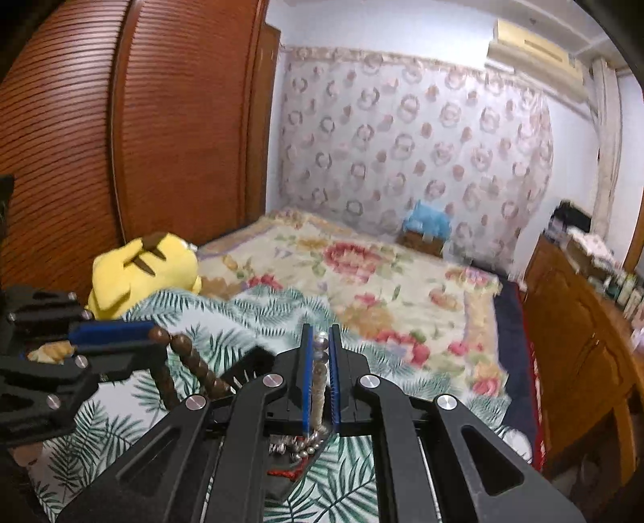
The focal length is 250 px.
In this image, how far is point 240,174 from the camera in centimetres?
120.7

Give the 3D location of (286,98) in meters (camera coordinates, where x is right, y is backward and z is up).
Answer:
(-0.306, -1.792, 1.533)

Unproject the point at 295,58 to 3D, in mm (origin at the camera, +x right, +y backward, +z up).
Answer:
(-229, -1570, 1866)

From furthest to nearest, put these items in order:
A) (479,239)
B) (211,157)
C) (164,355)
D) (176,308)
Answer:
(479,239), (211,157), (176,308), (164,355)

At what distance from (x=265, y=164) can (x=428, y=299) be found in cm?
179.8

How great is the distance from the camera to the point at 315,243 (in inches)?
48.79

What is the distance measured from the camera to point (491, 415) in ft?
1.534

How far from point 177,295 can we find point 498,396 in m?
0.872

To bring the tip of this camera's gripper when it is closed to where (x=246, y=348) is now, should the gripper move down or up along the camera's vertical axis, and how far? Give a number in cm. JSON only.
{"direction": "down", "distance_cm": 7.3}

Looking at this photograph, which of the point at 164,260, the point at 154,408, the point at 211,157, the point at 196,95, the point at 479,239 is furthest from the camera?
the point at 479,239

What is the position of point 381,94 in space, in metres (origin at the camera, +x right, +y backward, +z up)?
(0.463, -1.516, 1.367)

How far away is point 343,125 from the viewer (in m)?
1.753

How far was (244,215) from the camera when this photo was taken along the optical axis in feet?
4.468

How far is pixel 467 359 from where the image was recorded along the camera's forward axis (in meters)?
0.674

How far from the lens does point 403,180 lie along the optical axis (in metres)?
1.788

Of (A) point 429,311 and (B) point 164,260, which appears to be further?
(A) point 429,311

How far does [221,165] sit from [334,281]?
77.2 cm

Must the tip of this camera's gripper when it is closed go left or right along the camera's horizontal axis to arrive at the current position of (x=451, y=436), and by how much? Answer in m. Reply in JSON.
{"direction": "right", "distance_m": 0.035}

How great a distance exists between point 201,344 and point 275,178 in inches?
84.19

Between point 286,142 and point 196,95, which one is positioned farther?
point 286,142

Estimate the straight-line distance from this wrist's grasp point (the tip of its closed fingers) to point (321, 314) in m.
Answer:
0.619

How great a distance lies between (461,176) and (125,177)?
203.0 centimetres

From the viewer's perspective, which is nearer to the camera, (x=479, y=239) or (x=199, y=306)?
(x=199, y=306)

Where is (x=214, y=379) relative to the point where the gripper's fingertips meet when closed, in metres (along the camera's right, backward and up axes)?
(-0.070, -0.009, -0.033)

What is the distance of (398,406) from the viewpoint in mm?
67

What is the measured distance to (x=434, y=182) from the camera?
1.692 metres

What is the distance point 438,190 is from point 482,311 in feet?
3.820
